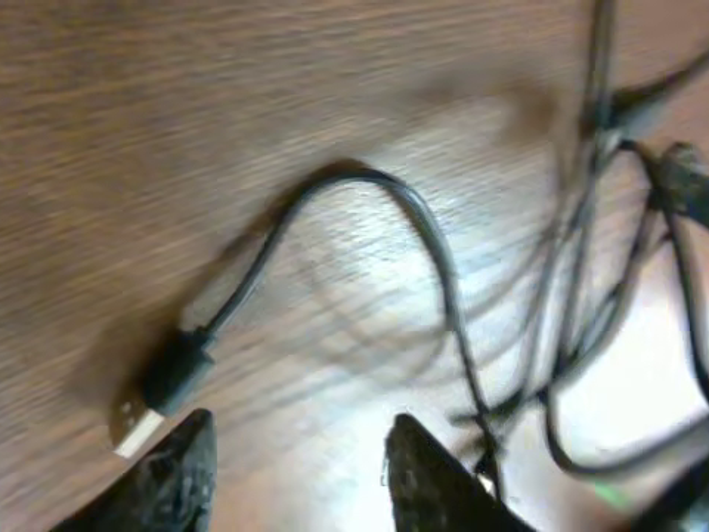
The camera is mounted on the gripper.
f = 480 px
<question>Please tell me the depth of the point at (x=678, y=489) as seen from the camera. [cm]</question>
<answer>46.1</answer>
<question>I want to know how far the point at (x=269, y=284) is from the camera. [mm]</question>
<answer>127</answer>
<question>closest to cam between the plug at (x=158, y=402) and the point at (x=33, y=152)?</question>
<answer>point at (x=33, y=152)</answer>
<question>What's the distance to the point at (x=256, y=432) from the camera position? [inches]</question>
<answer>5.6</answer>
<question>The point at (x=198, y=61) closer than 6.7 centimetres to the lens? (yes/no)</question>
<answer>No.</answer>
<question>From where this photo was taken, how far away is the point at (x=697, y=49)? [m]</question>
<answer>0.214</answer>
